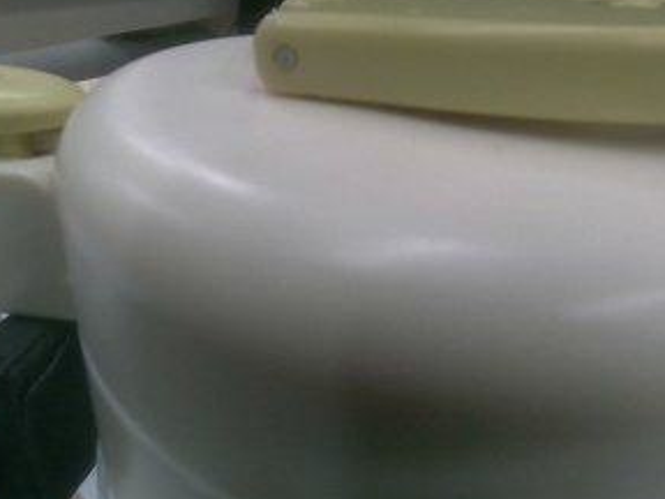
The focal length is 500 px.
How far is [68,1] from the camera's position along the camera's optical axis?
1.205 metres

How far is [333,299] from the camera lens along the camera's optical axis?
0.048 meters

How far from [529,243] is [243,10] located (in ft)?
5.083

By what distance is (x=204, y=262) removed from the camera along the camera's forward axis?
50 millimetres

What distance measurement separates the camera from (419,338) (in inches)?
1.85

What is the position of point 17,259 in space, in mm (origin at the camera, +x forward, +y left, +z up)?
(71, 46, -2)

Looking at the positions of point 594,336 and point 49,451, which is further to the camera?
point 49,451

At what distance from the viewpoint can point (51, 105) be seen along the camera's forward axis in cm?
7.0

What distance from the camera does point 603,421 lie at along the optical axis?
4.7 cm

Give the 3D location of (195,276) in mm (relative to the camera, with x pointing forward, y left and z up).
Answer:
(50, 14, -3)

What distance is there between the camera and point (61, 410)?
7.0 centimetres

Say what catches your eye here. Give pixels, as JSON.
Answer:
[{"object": "yellow-green lever", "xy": [529, 54]}]

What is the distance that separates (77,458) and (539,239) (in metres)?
0.072

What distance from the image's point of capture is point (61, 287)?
2.79 inches

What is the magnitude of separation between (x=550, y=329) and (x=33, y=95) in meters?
0.073

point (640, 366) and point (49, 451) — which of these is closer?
point (640, 366)

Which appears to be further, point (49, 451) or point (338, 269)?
point (49, 451)
